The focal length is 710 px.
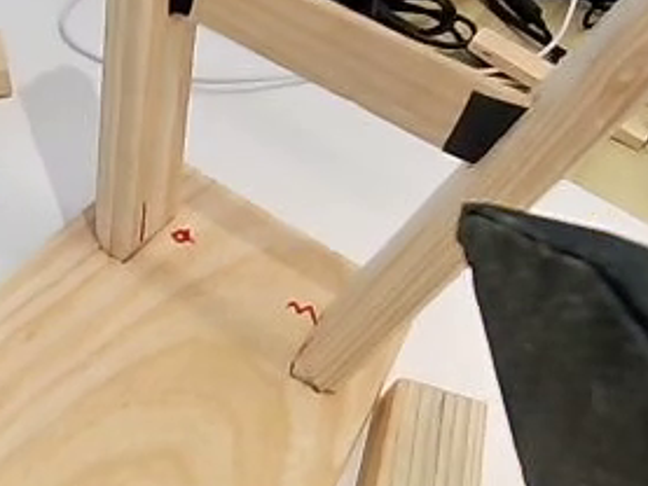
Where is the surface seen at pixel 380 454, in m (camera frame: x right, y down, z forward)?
(0.018, 0.072, 0.256)

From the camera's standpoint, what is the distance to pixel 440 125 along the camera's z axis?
220mm

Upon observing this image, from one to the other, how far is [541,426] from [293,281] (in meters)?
0.208

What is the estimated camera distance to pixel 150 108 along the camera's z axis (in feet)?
0.770

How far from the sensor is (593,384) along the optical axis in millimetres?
76

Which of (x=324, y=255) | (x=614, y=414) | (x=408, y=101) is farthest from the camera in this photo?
(x=324, y=255)

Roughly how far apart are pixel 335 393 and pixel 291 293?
44mm

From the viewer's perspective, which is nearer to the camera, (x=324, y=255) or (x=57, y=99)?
(x=324, y=255)

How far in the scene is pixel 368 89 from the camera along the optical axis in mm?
222

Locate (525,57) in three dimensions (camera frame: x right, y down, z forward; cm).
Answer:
(14.2, -13.4, 52.6)

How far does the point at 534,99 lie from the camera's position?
21.1cm

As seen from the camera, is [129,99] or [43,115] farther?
[43,115]

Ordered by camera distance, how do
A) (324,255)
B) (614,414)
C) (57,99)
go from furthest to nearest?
1. (57,99)
2. (324,255)
3. (614,414)

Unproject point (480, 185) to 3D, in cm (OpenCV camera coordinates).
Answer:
(4.5, -1.7, 21.5)

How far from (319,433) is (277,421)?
15mm

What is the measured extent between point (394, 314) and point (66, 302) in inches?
4.53

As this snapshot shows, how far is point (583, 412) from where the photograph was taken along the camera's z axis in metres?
0.078

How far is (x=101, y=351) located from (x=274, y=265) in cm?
8.3

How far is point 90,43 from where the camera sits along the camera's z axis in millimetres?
398

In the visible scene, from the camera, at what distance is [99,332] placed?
24.5 cm

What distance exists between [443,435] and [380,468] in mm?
30

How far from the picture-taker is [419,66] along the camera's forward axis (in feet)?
0.707

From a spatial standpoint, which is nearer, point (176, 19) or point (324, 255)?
point (176, 19)
